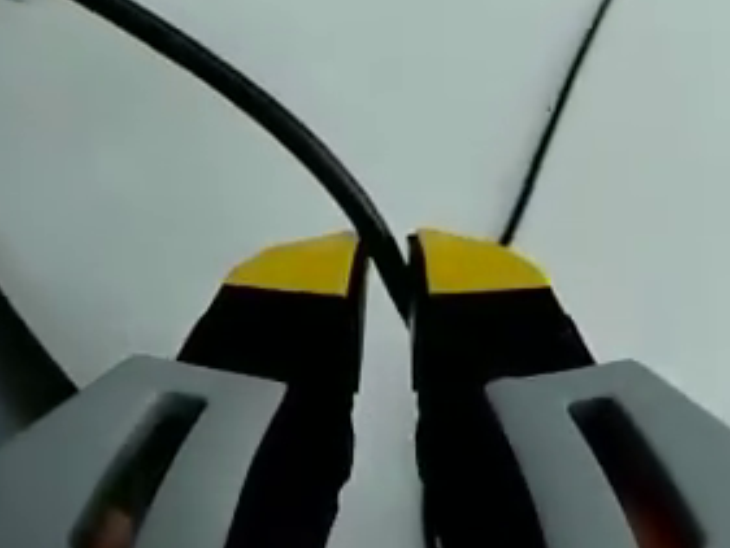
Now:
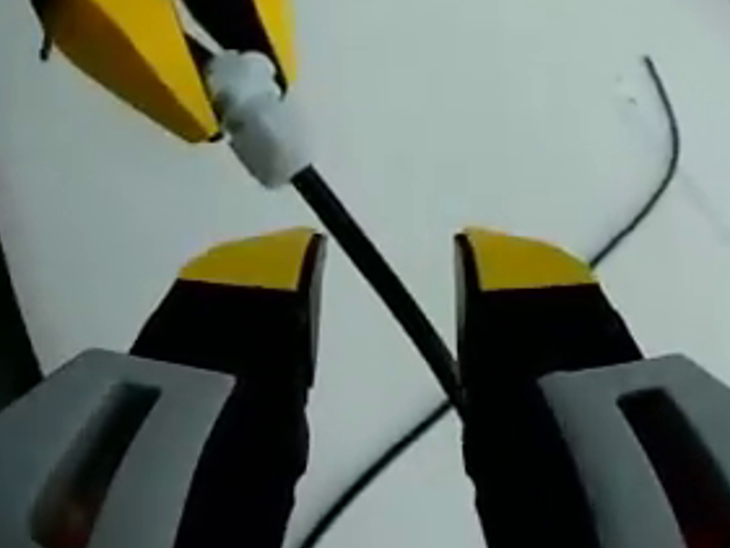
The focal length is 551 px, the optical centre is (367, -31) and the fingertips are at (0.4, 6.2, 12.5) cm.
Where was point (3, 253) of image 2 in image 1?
out of view
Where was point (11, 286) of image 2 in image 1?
[4, 296]
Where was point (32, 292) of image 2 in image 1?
[24, 291]
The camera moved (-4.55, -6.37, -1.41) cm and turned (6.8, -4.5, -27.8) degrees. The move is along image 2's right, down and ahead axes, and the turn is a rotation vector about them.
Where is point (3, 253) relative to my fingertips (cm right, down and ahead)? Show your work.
Match in image 1: out of view, so can't triangulate
Depth by eye: about 23.2 cm
Right of the camera: about -20.7 cm
Down from the camera: about 16.2 cm
From the fingertips = (right, down, depth) - fingertips = (-20.7, 16.2, 23.2) - (0.4, 6.2, 12.5) = (-21.1, 10.0, 10.7) cm
Between the fingers? no
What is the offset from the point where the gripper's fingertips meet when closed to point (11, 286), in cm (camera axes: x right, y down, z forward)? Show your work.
Match in image 1: (4, 296)
Lens distortion: too large to triangulate
Depth by eye: about 22.2 cm
Right of the camera: about -19.9 cm
Down from the camera: about 17.8 cm
From the fingertips = (right, down, depth) - fingertips = (-19.9, 17.8, 22.2) - (0.4, 6.2, 12.5) = (-20.3, 11.6, 9.7) cm
Between the fingers? no
